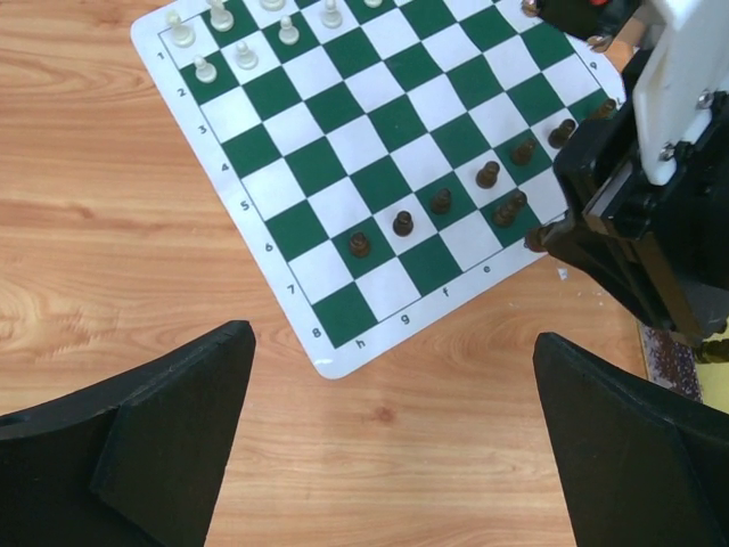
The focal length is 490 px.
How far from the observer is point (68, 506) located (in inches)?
2.75

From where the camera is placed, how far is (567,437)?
0.117m

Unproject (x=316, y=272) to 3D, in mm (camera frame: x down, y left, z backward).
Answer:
(0, 35, -371)

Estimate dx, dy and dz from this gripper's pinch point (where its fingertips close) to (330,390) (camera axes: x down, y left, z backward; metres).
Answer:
(0.064, 0.032, -0.207)

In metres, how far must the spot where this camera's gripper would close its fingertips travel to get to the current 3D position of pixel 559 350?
0.049

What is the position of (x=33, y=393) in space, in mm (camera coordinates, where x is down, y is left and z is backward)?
(85, 234, -359)

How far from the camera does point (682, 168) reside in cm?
13.8

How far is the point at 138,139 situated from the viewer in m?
0.394

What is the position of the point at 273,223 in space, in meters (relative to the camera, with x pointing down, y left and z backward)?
(-0.038, 0.068, -0.379)

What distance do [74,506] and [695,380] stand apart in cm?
34.3

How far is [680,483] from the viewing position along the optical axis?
0.228 ft

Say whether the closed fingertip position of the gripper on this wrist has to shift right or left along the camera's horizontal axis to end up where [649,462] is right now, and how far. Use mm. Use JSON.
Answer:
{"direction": "right", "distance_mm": 39}

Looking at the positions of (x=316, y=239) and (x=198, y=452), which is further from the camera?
(x=316, y=239)

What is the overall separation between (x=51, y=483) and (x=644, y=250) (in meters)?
0.157

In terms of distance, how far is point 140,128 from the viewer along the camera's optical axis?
396 millimetres

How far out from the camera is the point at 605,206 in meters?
0.140

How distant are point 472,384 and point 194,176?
0.866 ft

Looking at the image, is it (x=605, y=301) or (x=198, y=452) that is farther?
(x=605, y=301)

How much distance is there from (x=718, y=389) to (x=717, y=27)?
0.328 metres

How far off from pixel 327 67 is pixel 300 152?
0.253ft

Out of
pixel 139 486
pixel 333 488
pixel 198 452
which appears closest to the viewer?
pixel 139 486

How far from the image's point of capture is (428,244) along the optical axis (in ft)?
1.227

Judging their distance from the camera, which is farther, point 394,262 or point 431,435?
point 394,262

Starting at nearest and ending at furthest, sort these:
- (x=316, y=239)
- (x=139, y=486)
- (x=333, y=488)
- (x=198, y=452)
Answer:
(x=139, y=486) < (x=198, y=452) < (x=333, y=488) < (x=316, y=239)

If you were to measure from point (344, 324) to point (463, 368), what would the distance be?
93 mm

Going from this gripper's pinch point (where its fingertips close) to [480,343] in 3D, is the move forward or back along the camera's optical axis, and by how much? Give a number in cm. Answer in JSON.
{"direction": "forward", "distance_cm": 21.2}

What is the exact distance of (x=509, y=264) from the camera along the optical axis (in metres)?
0.370
